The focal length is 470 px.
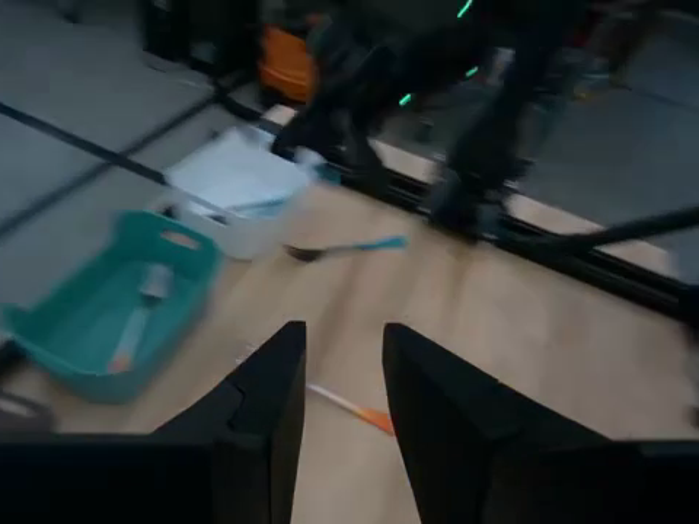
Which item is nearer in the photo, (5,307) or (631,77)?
(5,307)

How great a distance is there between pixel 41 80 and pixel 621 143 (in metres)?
3.667

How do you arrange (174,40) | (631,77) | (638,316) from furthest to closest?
1. (631,77)
2. (174,40)
3. (638,316)

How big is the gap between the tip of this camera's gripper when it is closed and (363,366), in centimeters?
44.6

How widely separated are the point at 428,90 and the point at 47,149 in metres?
2.184

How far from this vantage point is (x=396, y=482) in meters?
0.456

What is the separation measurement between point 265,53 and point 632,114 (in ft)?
9.654

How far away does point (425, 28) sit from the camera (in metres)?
0.359

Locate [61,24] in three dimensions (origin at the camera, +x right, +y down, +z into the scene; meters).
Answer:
(-1.904, -1.578, 2.951)

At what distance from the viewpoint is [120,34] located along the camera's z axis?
3026 mm

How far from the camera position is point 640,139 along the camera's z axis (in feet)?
11.548

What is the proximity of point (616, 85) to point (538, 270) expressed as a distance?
4.221 meters

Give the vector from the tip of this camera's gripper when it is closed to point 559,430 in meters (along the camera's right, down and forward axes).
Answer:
(0.026, 0.001, -0.048)

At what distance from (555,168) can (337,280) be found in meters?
2.679

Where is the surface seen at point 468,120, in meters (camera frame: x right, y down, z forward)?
(0.165, -0.200, 0.681)

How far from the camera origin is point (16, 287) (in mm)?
1467

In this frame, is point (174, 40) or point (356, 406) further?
point (174, 40)

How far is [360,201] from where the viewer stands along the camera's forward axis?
774 millimetres

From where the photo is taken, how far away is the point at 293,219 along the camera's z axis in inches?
27.49

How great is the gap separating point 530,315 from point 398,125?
2384 mm

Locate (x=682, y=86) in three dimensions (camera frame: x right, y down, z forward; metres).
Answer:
(3.022, -1.602, 4.560)

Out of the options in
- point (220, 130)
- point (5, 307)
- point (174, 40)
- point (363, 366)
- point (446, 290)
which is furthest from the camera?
point (174, 40)

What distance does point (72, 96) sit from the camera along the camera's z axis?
237.9cm

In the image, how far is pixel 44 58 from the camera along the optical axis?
2.588 metres

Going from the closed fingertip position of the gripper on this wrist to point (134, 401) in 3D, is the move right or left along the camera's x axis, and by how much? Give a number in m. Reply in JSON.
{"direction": "left", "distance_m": 0.213}

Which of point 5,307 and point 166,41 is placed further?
point 166,41

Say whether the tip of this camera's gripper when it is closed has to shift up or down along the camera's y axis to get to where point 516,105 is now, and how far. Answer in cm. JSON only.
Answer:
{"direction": "up", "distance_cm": 22.4}
